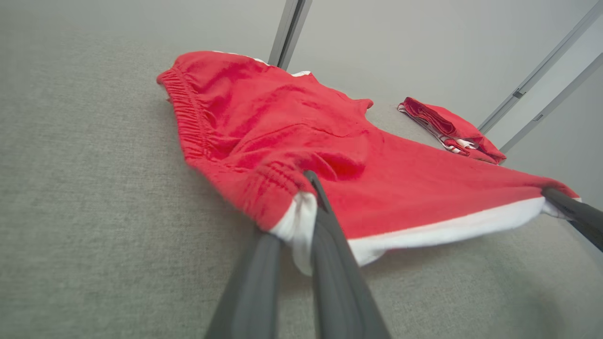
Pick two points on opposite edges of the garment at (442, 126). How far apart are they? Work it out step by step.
Physical size ≈ 23.7 cm
Opposite edges: (403, 102), (500, 161)
Size in the image = sqrt((500 - 403)^2 + (161 - 102)^2) = 114 px
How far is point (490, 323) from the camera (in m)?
0.181
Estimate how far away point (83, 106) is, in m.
0.176
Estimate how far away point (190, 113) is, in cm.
17.3
